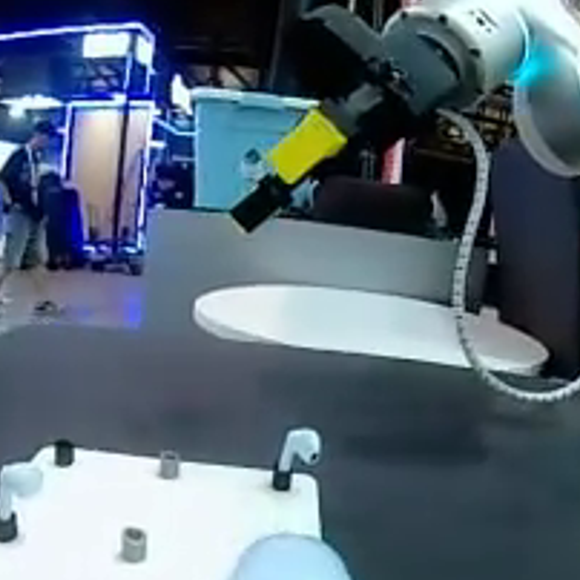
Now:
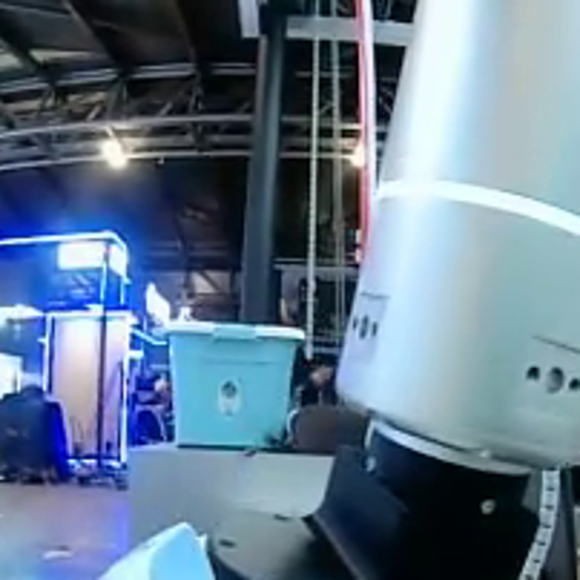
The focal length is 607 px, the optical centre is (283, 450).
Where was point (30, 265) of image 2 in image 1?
[51, 58]
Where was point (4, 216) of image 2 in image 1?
[25, 12]
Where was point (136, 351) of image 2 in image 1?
[158, 141]
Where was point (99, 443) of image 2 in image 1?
[115, 229]
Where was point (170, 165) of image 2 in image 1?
out of view
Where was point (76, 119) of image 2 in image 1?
out of view
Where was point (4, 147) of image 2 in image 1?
out of view
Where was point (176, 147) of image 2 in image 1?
out of view
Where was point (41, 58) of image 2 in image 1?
out of view
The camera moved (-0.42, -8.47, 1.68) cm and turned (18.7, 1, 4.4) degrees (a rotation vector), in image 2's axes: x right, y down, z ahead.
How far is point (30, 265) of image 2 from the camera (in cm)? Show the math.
Same point in image 1: (51, 58)
Lens distortion: too large to triangulate
Estimated depth ≈ 622.8 cm
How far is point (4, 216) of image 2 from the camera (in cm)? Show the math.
Same point in image 1: (25, 12)
Lens distortion: too large to triangulate
Estimated depth ≈ 614.7 cm
